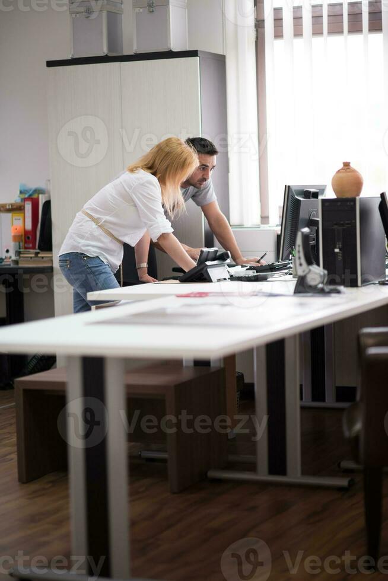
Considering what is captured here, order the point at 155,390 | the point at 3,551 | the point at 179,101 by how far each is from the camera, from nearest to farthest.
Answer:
the point at 3,551 → the point at 155,390 → the point at 179,101

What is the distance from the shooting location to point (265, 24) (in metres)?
4.93

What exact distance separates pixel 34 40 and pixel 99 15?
3.01ft

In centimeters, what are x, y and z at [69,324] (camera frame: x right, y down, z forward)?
(-35, 9, 210)

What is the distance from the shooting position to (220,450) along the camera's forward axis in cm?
330

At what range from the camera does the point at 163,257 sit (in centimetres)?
493

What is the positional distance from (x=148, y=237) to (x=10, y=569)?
7.17ft

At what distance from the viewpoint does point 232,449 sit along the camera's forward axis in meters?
3.57

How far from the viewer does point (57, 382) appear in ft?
10.3

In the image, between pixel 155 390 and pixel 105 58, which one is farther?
pixel 105 58

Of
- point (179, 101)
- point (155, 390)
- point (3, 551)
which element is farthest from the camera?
point (179, 101)

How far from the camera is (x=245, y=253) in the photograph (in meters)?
4.90

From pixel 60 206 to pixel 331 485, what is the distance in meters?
2.81

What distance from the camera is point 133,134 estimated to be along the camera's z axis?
4836 mm

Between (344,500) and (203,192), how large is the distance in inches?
83.0

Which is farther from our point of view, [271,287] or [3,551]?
[271,287]

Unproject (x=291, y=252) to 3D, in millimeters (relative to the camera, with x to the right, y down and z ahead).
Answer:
(485, -188, 3795)

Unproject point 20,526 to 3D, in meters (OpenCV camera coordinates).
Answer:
(-0.61, 0.84, 2.69)

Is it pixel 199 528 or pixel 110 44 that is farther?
pixel 110 44

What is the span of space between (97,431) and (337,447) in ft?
6.24

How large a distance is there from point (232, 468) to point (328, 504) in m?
0.58

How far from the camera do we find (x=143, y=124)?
4.82 metres

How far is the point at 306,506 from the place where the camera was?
9.23ft
